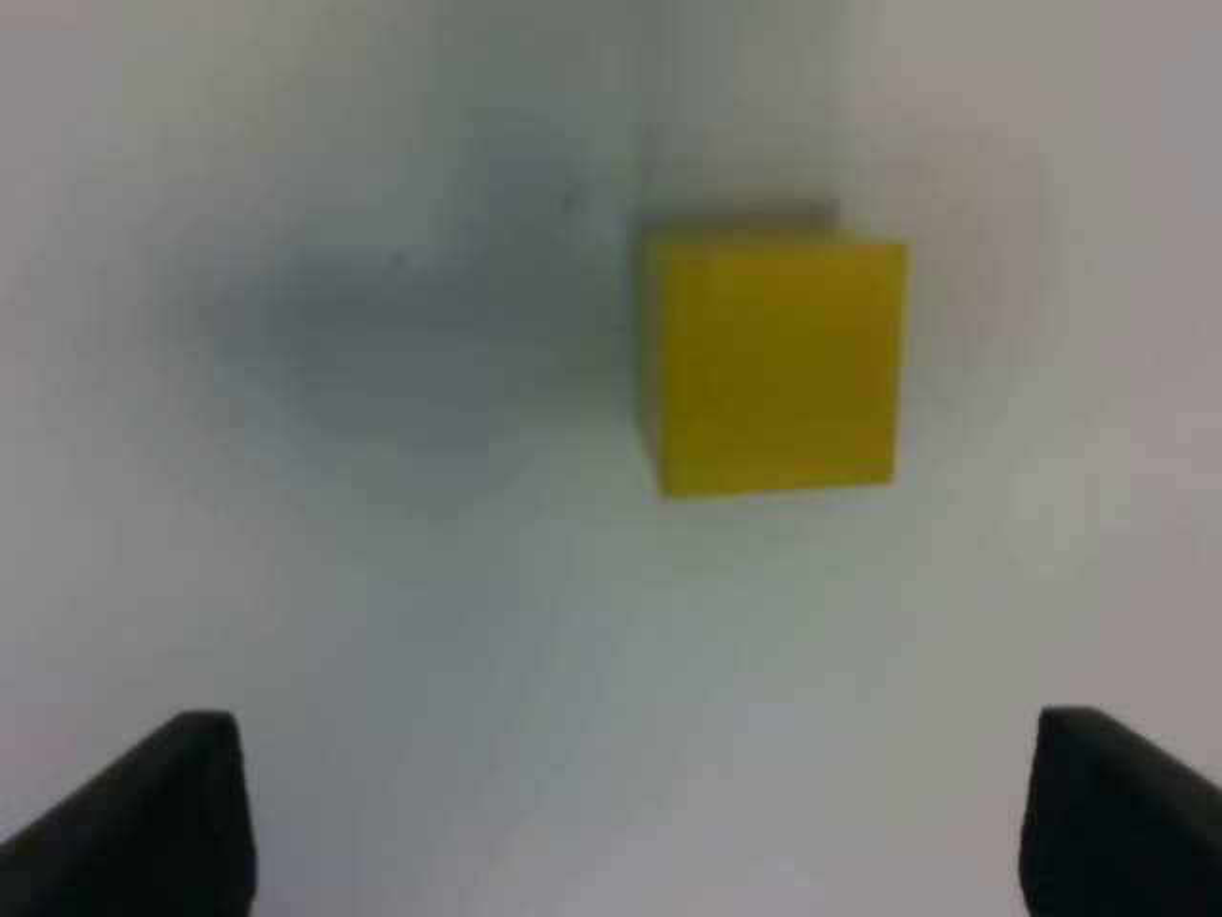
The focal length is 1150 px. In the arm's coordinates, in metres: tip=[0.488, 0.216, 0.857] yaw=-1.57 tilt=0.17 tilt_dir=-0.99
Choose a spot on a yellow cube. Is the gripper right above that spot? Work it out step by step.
Yellow cube: at (774, 363)
Spot straight below the gripper: (561, 458)
Offset right in the picture ≈ 0.032 m
Offset up in the picture ≈ 0.024 m
Picture right, in the arm's axes = (cos(yaw), sin(yaw)) = (cos(-1.57), sin(-1.57)) = (0.001, -1.000)
Picture up, in the arm's axes = (-sin(yaw), cos(yaw)) = (1.000, 0.001)
Move = offset right * picture right + offset up * picture up = 0.032 * (0.001, -1.000) + 0.024 * (1.000, 0.001) = (0.024, -0.032) m
New position = tip + move = (0.488, 0.216) + (0.024, -0.032) = (0.512, 0.184) m
Length of the move = sqrt(0.024^2 + (-0.032)^2) = 0.040 m
Lined up (within 0.02 m)? 0.040 >= 0.02, so no
